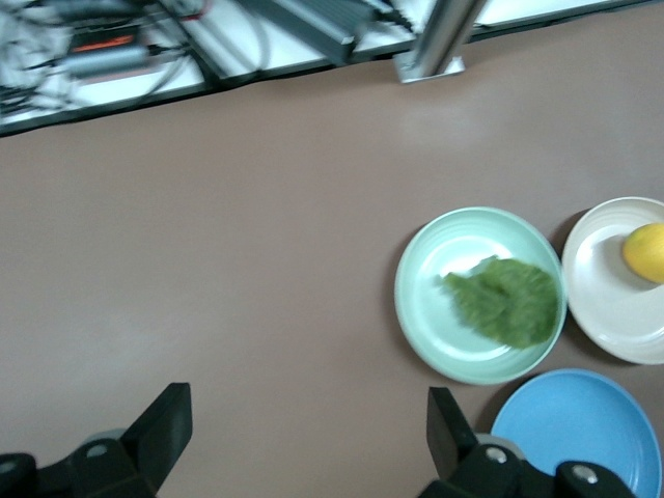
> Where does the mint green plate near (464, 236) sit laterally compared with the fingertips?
right by 6.4 in
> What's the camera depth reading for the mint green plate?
18.9 in
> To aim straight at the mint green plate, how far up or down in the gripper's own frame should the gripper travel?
up by 2.2 in
